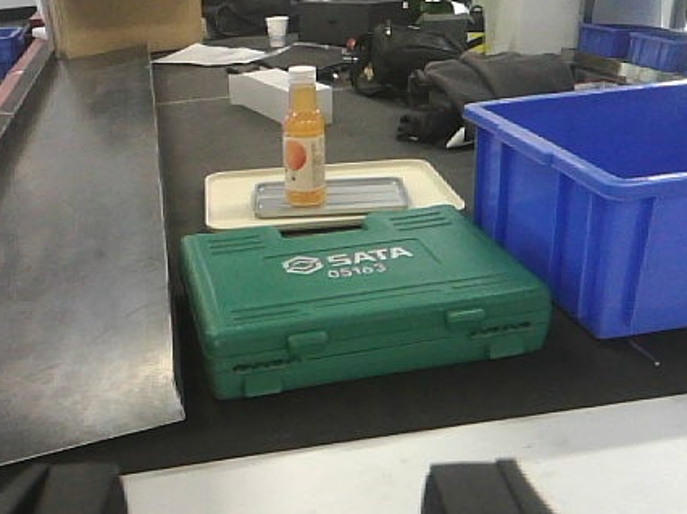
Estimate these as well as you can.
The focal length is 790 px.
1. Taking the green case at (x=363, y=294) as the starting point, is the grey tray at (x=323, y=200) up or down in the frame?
Up
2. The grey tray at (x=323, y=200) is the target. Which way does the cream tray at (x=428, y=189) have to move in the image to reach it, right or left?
Left
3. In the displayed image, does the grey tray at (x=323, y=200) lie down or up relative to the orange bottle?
Down
